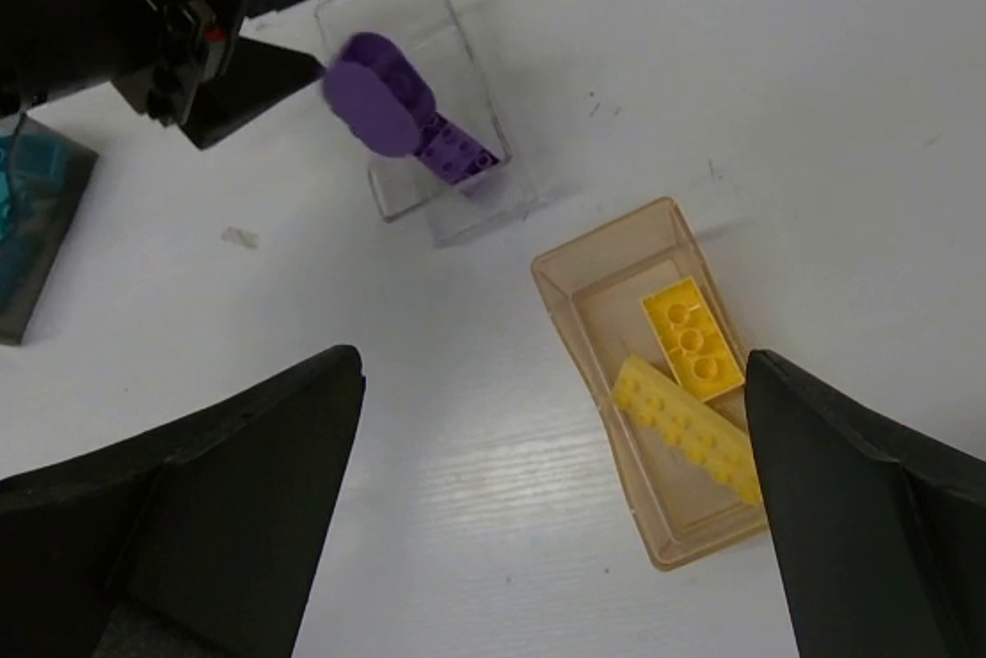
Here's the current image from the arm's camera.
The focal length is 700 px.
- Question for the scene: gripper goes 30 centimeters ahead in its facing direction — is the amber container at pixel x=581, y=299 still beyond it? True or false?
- False
